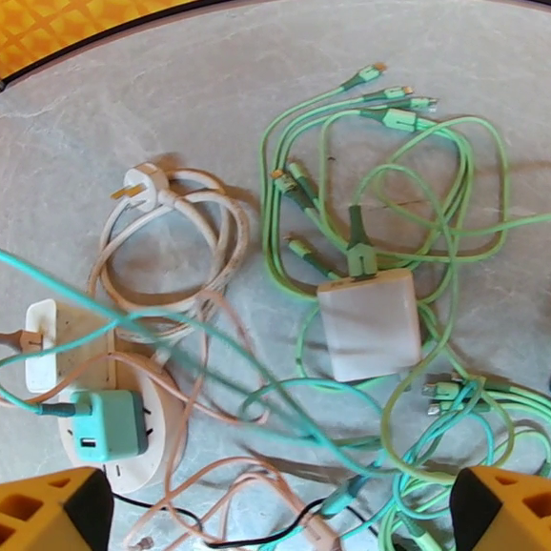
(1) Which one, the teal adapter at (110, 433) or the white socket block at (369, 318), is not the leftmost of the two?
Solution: The white socket block
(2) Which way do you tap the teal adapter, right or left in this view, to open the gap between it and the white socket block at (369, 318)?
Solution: Left
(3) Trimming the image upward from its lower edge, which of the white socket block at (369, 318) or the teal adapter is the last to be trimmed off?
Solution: The white socket block
